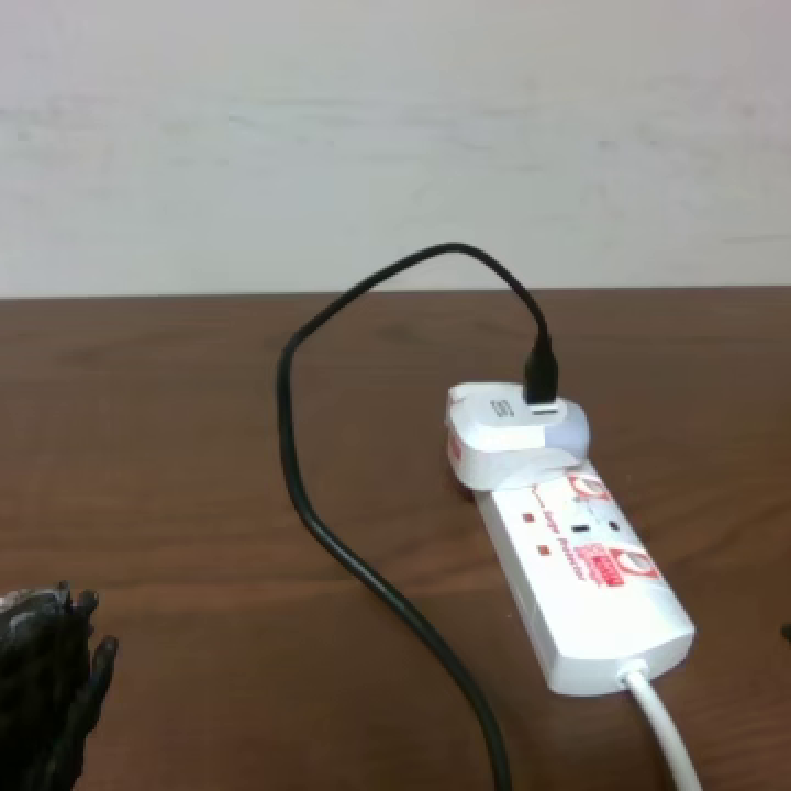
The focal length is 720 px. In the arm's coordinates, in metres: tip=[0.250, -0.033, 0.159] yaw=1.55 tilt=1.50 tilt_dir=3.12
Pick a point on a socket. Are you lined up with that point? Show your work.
Socket: pixel (587, 578)
Going straight down, the gripper lands: below the picture
Gap right in the picture ≈ 0.072 m
Gap up in the picture ≈ 0.165 m
Picture right, in the arm's axes = (cos(yaw), sin(yaw)) = (cos(1.55), sin(1.55)) = (0.021, 1.000)
Picture up, in the arm's axes = (-sin(yaw), cos(yaw)) = (-1.000, 0.021)
Move = gap right × picture right + gap up × picture up = 0.072 × (0.021, 1.000) + 0.165 × (-1.000, 0.021) = (-0.163, 0.075) m
Goal = tip + move = (0.250, -0.033) + (-0.163, 0.075) = (0.087, 0.042) m
Distance to move = √((-0.163)² + 0.075²) = 0.179 m
Lined up (within 0.02 m)? 0.179 ≥ 0.02, so no
